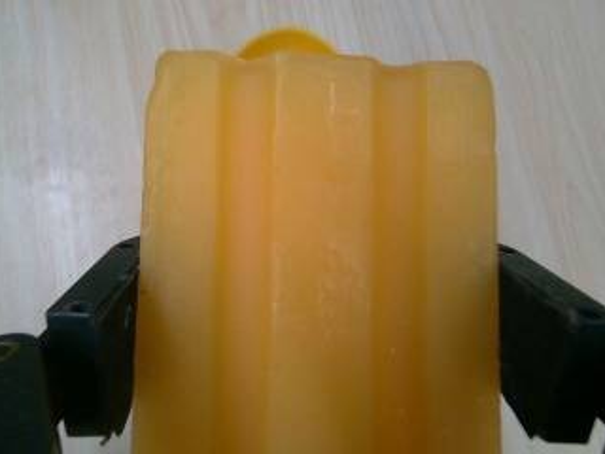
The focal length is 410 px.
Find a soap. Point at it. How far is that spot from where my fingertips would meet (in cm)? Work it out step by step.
Where the fingertips would meet: at (300, 250), depth ≈ 11.2 cm
Soap: at (316, 349), depth ≈ 7.1 cm
Ahead = object depth − fingertip depth = 7.1 − 11.2 = -4.1 cm
Right of the fingertips ≈ 0.0 cm
Down from the fingertips ≈ 1.5 cm
Total distance = √(ahead² + right² + down²) = √((-4.1)² + 0.0² + 1.5²) = 4.4 cm
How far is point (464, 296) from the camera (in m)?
0.074
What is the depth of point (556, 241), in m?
0.230
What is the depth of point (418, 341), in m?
0.073
